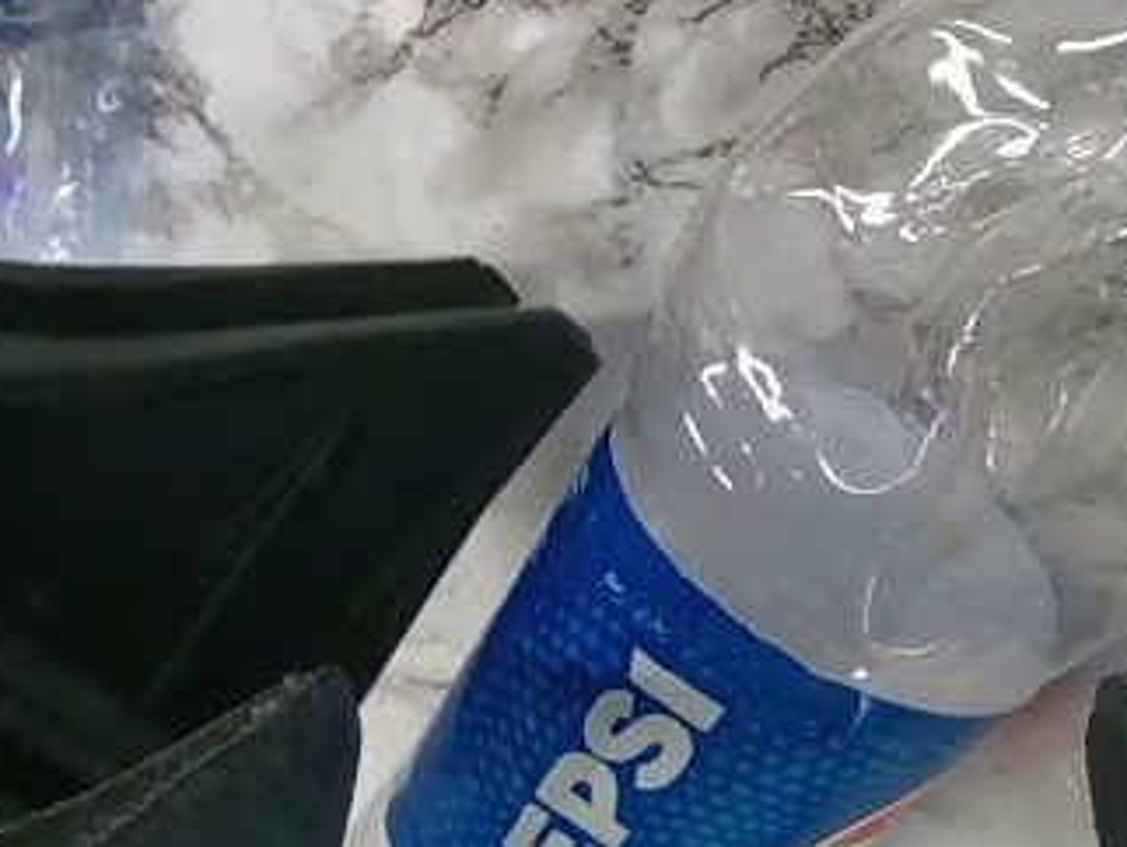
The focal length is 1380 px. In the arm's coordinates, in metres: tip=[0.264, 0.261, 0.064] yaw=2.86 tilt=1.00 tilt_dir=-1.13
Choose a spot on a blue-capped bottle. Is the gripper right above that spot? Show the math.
Blue-capped bottle: pixel (988, 330)
Where the gripper would land: (716, 711)
Gap right in the image ≈ 0.029 m
Gap up in the image ≈ 0.041 m
Image right, in the arm's axes = (cos(yaw), sin(yaw)) = (cos(2.86), sin(2.86)) = (-0.961, 0.278)
Image up, in the arm's axes = (-sin(yaw), cos(yaw)) = (-0.278, -0.961)
Move = gap right * image right + gap up * image up = 0.029 * (-0.961, 0.278) + 0.041 * (-0.278, -0.961) = (-0.039, -0.031) m
Goal = tip + move = (0.264, 0.261) + (-0.039, -0.031) = (0.225, 0.230) m
Distance to move = sqrt((-0.039)^2 + (-0.031)^2) = 0.050 m
Lined up (within 0.02 m)? 0.050 >= 0.02, so no
